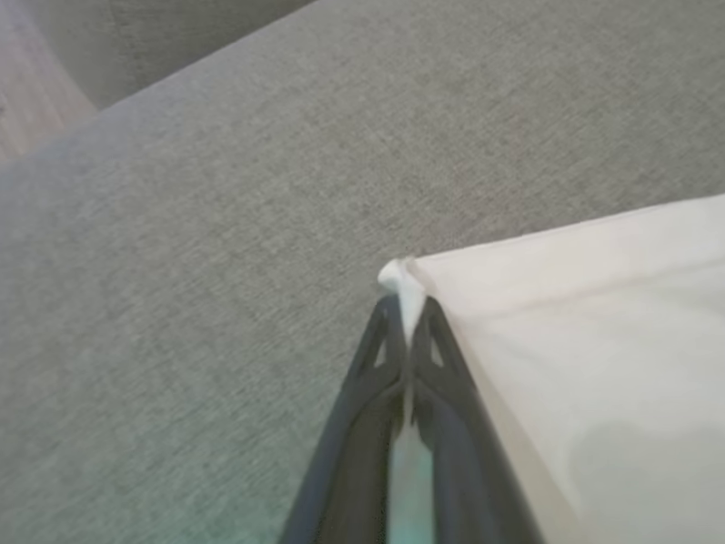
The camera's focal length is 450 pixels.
point (192, 313) depth from viewpoint (metres): 0.120
depth reading for point (6, 67) (metres): 0.571
distance from point (182, 226) to point (320, 132) (metres): 0.049
point (320, 132) distance to camera (metres): 0.138
camera-to-point (438, 241) distance (metres): 0.122
